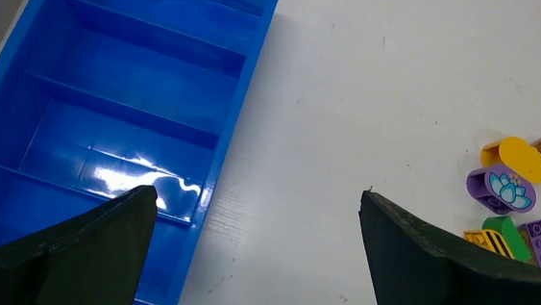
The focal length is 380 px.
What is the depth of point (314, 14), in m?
0.445
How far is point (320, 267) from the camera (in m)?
0.382
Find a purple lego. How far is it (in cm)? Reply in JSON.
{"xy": [496, 186], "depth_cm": 39.6}
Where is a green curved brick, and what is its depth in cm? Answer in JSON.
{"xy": [503, 224], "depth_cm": 38.8}
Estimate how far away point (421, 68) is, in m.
0.450
